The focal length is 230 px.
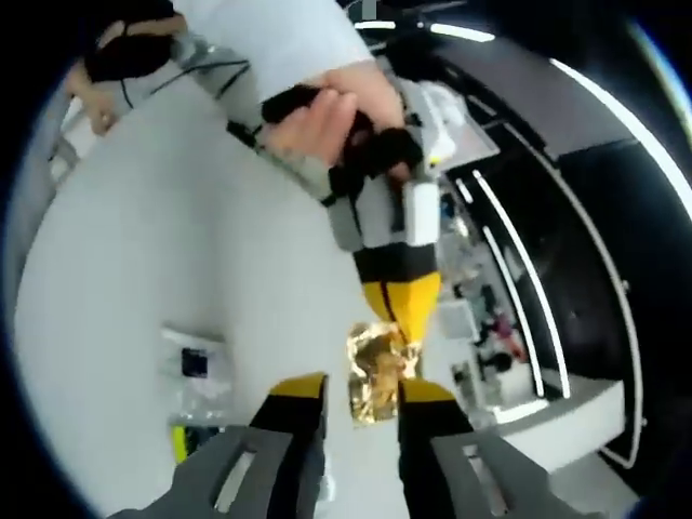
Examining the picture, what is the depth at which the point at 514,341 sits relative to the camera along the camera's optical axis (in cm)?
352.0

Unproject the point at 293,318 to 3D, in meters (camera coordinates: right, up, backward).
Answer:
(-0.074, -0.054, -0.244)

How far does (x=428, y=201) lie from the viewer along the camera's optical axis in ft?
0.349

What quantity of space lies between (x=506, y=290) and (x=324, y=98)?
169.86 inches

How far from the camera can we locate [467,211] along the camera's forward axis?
3.721 metres

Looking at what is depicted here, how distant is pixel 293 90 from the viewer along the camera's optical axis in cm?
10.2

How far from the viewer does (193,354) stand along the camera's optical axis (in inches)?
5.05

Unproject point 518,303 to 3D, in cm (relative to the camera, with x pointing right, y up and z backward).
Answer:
(285.3, -60.8, -340.4)

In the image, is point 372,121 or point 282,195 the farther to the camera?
point 282,195

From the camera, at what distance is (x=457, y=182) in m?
3.809

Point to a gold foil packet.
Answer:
(375, 371)

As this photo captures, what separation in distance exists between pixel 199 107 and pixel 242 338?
1.004 ft

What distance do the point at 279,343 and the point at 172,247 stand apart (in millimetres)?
138

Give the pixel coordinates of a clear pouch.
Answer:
(197, 373)

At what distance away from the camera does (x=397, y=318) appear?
137mm

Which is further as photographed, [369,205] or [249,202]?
[249,202]

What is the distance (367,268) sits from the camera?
14.5cm

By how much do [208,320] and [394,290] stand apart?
0.481ft

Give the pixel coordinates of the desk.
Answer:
(130, 260)

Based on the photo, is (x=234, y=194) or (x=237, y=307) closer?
(x=237, y=307)
